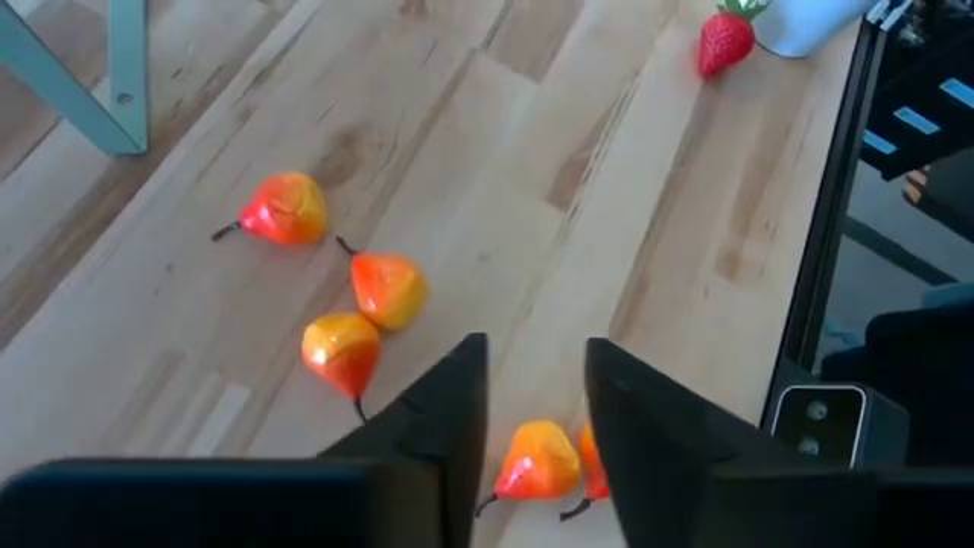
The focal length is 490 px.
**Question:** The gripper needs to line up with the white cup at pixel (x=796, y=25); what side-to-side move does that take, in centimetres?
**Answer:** 18.1 cm right, more or less.

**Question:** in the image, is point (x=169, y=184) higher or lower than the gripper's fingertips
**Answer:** In the image, point (x=169, y=184) appears higher than the gripper's fingertips.

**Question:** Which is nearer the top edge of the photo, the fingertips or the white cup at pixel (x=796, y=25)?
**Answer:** The white cup at pixel (x=796, y=25) is nearer the top of the photo than the fingertips.

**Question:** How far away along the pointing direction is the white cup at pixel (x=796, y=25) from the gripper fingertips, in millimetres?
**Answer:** Still 245 mm.

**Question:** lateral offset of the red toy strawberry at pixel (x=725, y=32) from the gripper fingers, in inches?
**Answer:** Should be 5.0 in right.

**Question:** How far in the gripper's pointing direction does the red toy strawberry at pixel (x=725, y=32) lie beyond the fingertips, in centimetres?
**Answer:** Roughly 22.4 cm ahead of the tips.

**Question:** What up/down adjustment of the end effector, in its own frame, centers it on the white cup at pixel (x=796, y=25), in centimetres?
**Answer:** It's 10.0 cm up.

